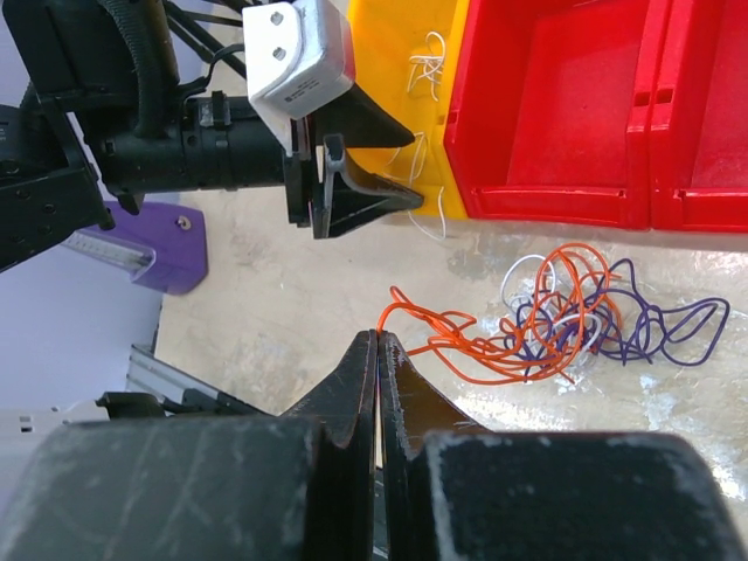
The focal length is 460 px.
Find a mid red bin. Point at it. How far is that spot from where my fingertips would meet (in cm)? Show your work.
Where the fingertips would meet: at (379, 343), depth ≈ 14.9 cm
Mid red bin: at (546, 137), depth ≈ 33.6 cm
Forward = object depth − fingertip depth = 33.6 − 14.9 = 18.7 cm
Right of the fingertips ≈ 12.1 cm
Down from the fingertips ≈ -12.8 cm
Straight-line distance = √(forward² + right² + down²) = √(18.7² + 12.1² + (-12.8)²) = 25.7 cm
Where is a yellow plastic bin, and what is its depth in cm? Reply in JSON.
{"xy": [390, 29], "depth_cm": 39.8}
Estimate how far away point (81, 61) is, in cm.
21.9
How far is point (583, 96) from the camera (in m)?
0.322
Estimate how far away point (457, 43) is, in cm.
30.4
